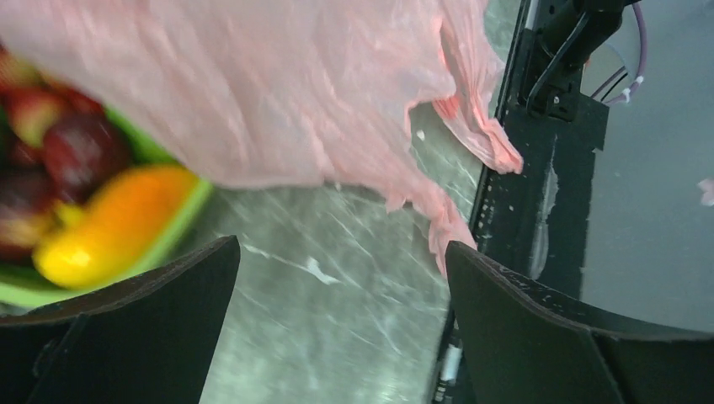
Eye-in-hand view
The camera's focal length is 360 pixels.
**Question:** Distance from camera to the point at (295,242): does it exceed 70 centimeters? True or false?
**Answer:** false

**Question:** Please give distance of the point at (42,263) from the point at (679,163). Use a full sentence.
**Answer:** The direct distance between the point at (42,263) and the point at (679,163) works out to 62 centimeters.

**Question:** How much more remote from the camera is the point at (437,268) than the point at (230,372)? Use a full sentence.
**Answer:** The camera's distance to the point at (437,268) is greater than its distance to the point at (230,372) by 6 centimeters.

**Question:** What's the camera's distance to the point at (429,135)? Tell me briefly.
**Answer:** The point at (429,135) sits 38 centimeters from the camera.

**Question:** Which is further into the scene, the point at (42,263) or the point at (285,283)? Use a full sentence.
**Answer:** Between the point at (285,283) and the point at (42,263), the one that lies farther from the camera is the point at (285,283).

**Question:** Tell me the distance between the camera and the point at (679,163). Use a full sentence.
**Answer:** The range from the camera to the point at (679,163) is 43 centimeters.

